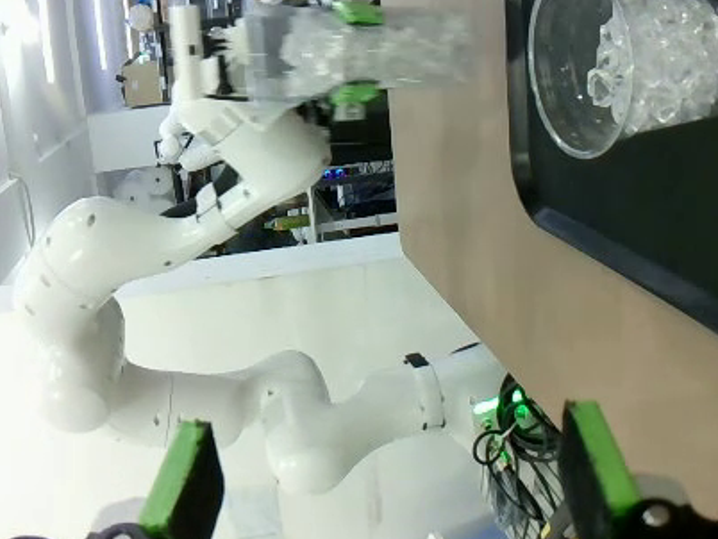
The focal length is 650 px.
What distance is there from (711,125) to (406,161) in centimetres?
62.7

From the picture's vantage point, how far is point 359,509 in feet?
7.420

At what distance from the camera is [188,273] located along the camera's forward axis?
1.949m

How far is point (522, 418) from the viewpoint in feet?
2.815

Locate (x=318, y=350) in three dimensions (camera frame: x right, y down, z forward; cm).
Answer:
(-12.6, 25.8, 201.1)

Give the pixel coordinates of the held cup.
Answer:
(358, 58)

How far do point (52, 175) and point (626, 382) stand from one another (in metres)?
4.784

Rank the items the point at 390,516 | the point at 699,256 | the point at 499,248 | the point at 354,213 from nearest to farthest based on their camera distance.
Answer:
the point at 699,256 < the point at 499,248 < the point at 390,516 < the point at 354,213

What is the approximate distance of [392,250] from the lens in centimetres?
205.3

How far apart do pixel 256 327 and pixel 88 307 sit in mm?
1209

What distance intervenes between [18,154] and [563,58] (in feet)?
14.234

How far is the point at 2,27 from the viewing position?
359.2 centimetres

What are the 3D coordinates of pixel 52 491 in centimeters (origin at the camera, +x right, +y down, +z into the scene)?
(-109.1, 81.7, 203.2)

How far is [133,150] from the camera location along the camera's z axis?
17.713ft

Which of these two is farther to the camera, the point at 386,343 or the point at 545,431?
the point at 386,343

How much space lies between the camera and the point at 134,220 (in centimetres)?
72.5

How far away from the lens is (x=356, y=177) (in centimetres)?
354.5

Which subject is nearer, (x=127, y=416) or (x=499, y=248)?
(x=499, y=248)
